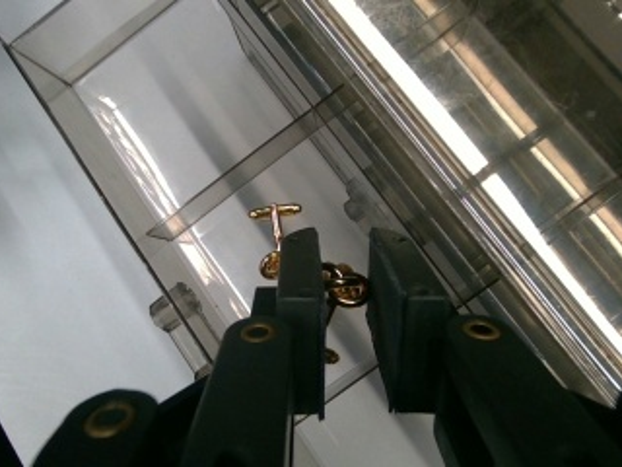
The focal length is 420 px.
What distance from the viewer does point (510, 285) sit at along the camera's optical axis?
0.345 ft

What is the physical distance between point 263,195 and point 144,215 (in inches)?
3.29

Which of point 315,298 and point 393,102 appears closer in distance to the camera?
point 315,298

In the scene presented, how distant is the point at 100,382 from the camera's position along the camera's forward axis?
0.21 metres

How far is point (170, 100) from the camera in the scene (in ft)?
0.74

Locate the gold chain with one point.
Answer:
(343, 285)

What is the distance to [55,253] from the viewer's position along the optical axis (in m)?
0.22

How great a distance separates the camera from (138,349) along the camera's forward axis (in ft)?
0.69

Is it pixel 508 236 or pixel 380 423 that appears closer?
pixel 508 236

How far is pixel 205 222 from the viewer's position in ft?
0.71

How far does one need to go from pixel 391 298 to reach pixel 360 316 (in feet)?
0.42

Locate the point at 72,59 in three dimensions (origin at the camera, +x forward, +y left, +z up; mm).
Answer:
(145, 83, 61)

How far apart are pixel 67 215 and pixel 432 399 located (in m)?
0.21

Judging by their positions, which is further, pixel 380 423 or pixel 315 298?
pixel 380 423

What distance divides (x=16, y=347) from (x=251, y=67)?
191 mm

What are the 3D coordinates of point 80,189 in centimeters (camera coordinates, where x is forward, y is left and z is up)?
(22.3, 12.3, 2.3)

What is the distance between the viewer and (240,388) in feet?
0.19

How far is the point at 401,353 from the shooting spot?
75mm
